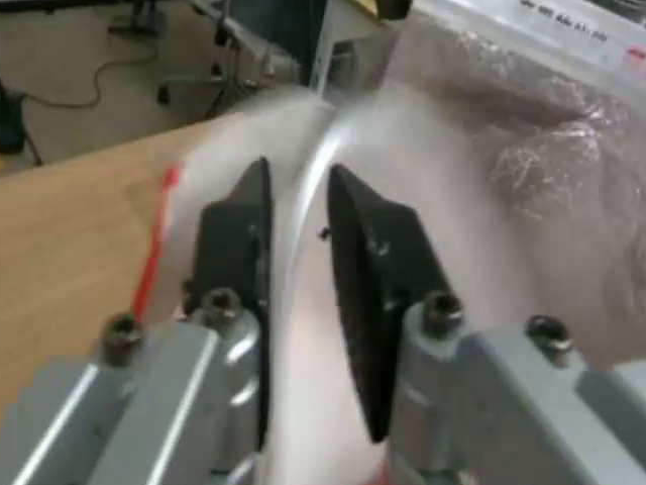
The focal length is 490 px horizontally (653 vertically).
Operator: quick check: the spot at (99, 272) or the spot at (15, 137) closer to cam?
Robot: the spot at (99, 272)
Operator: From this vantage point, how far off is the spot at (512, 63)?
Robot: 309 mm
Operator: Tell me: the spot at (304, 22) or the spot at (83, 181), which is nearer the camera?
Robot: the spot at (83, 181)
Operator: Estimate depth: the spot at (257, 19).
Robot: 1849 mm
